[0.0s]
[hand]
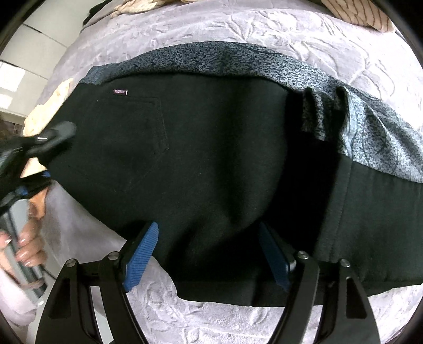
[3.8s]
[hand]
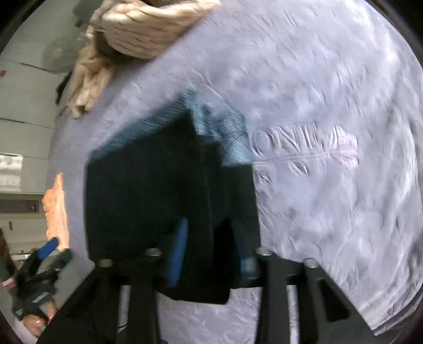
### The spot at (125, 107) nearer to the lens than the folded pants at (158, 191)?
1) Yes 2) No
2

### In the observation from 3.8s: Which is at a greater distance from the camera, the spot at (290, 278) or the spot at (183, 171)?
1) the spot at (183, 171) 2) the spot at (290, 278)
1

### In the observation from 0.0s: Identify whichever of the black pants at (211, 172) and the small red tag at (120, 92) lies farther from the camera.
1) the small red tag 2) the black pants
1

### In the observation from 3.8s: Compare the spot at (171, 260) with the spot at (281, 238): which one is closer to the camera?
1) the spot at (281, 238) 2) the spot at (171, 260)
2

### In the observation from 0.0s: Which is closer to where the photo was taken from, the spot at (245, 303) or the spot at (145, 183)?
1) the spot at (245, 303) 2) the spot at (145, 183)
1

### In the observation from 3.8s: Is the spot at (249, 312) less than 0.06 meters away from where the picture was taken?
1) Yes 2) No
2

